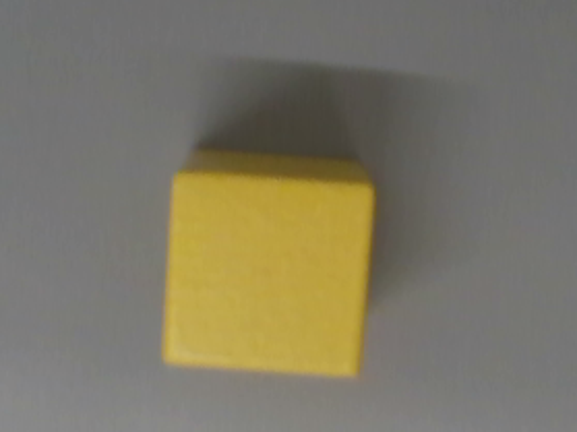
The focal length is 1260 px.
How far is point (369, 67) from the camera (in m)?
0.308
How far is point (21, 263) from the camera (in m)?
0.315
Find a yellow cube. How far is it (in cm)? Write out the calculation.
Location: (269, 238)
Opposite edges: (260, 371), (276, 156)
Size in the image = sqrt((276 - 260)**2 + (371 - 156)**2) = 216 px
Actual size ~ 5.0 cm
Distance = focal length * actual size / size in the image = 1260 * 5.0 / 216 = 29.2 cm
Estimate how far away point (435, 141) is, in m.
0.311
